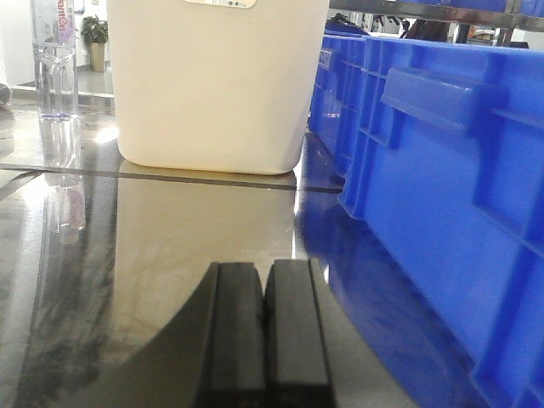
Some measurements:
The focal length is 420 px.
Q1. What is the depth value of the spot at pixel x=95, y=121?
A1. 67.6 centimetres

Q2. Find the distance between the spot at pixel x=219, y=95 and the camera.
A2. 45.6 centimetres

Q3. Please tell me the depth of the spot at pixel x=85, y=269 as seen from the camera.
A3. 29.3 centimetres

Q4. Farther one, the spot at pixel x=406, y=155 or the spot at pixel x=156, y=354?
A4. the spot at pixel x=406, y=155

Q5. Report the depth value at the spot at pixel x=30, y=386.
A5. 19.8 centimetres

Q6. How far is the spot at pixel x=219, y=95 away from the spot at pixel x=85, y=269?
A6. 23.7 centimetres

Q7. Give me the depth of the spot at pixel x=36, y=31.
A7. 58.9 centimetres

